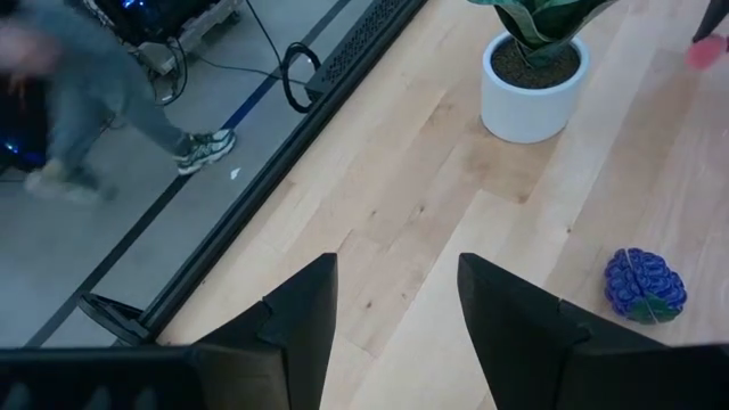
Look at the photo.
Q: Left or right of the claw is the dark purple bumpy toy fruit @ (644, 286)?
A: right
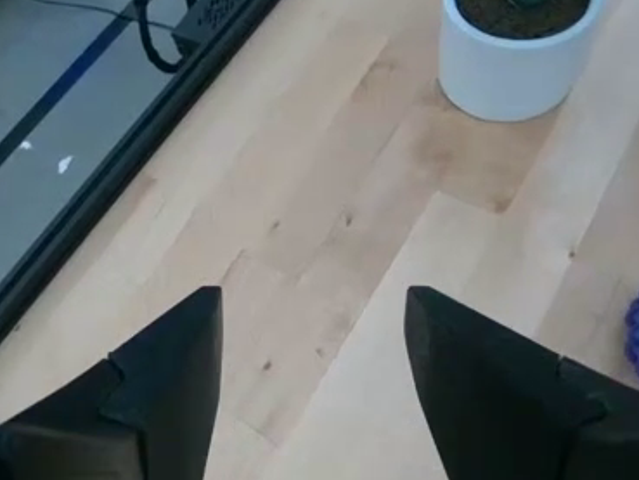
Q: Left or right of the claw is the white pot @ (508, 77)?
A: right
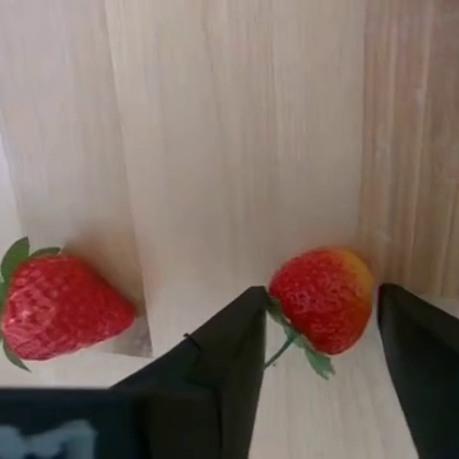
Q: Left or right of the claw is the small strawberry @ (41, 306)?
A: left
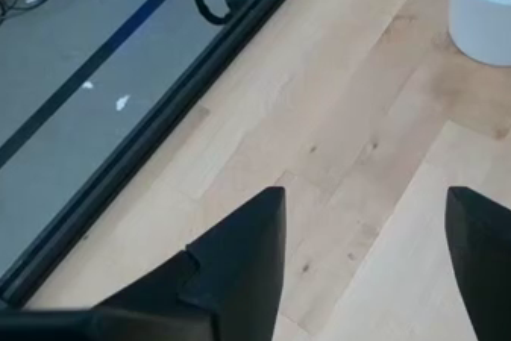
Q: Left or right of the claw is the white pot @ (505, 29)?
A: right
